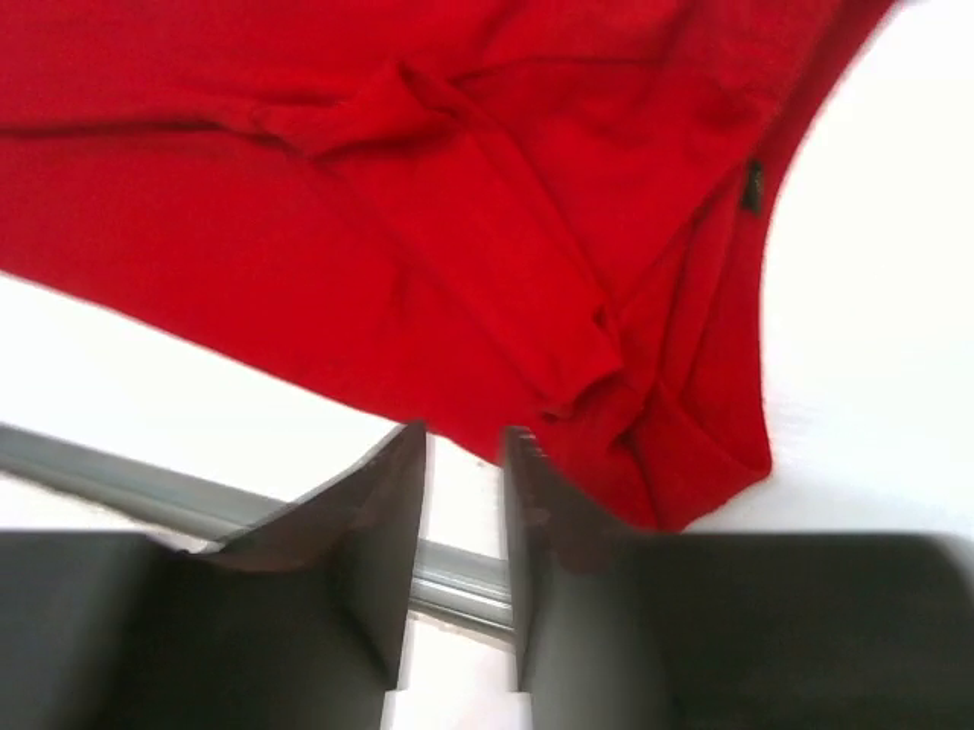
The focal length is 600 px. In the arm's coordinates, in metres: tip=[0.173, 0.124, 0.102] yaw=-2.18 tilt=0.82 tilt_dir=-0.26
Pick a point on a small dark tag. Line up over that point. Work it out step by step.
Small dark tag: pixel (752, 196)
Where the gripper would land: (544, 393)
Offset right in the picture ~ 0.068 m
Offset up in the picture ~ 0.070 m
Picture right, in the arm's axes = (cos(yaw), sin(yaw)) = (cos(-2.18), sin(-2.18)) = (-0.572, -0.820)
Picture up, in the arm's axes = (-sin(yaw), cos(yaw)) = (0.820, -0.572)
Move = offset right * picture right + offset up * picture up = 0.068 * (-0.572, -0.820) + 0.070 * (0.820, -0.572) = (0.019, -0.096) m
Target = tip + move = (0.173, 0.124) + (0.019, -0.096) = (0.192, 0.028) m
Length of the move = sqrt(0.019**2 + (-0.096)**2) = 0.098 m
Already lined up (within 0.02 m)? 0.098 >= 0.02, so no
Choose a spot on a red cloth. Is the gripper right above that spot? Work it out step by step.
Red cloth: pixel (461, 216)
Where the gripper would land: (544, 393)
Offset right in the picture ~ -0.035 m
Offset up in the picture ~ 0.066 m
Picture right, in the arm's axes = (cos(yaw), sin(yaw)) = (cos(-2.18), sin(-2.18)) = (-0.572, -0.820)
Picture up, in the arm's axes = (-sin(yaw), cos(yaw)) = (0.820, -0.572)
Move = offset right * picture right + offset up * picture up = -0.035 * (-0.572, -0.820) + 0.066 * (0.820, -0.572) = (0.074, -0.009) m
Target = tip + move = (0.173, 0.124) + (0.074, -0.009) = (0.247, 0.115) m
Length of the move = sqrt(0.074**2 + (-0.009)**2) = 0.075 m
Lined up (within 0.02 m)? 0.075 >= 0.02, so no
